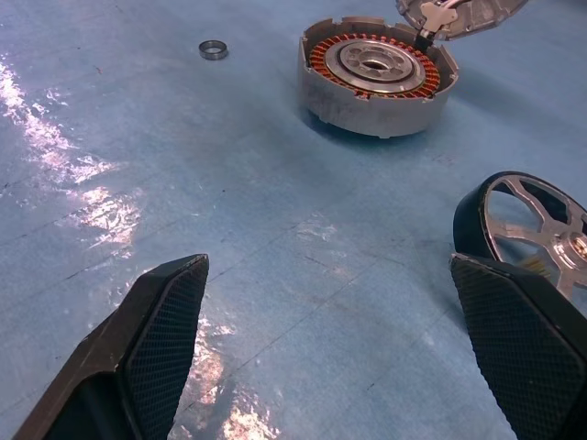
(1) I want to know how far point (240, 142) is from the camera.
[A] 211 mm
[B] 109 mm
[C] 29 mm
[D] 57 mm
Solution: [A] 211 mm
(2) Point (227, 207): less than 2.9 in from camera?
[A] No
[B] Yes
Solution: [A] No
